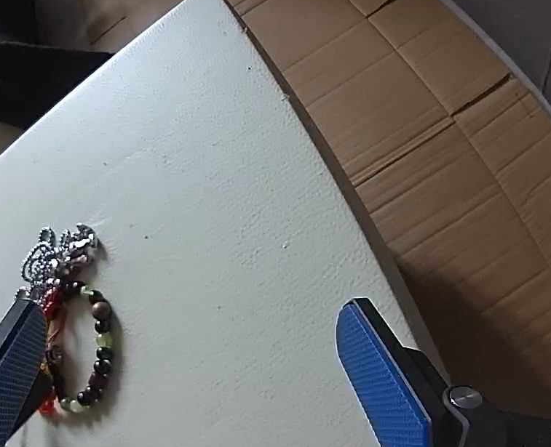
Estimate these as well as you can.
### Range to the spot at (55, 4)? Give it in millimetres.
approx. 1137 millimeters

### Find the distance between the spot at (251, 356) and the camera. Give it in millimetres.
approx. 182 millimeters

### distance camera the spot at (383, 342)
Give it in millimetres.
approx. 101 millimeters

### What depth does the camera see the spot at (67, 300) at? Give it in millimetres.
approx. 229 millimeters

### From the camera, how far is the spot at (17, 92)? Give it in millimetres.
approx. 682 millimeters

